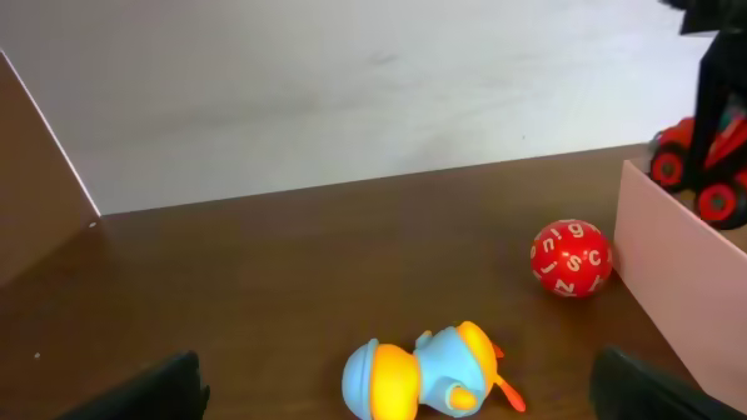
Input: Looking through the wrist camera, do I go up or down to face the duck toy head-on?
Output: down
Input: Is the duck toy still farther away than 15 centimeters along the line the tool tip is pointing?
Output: No
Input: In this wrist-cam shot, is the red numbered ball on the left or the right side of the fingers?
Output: right
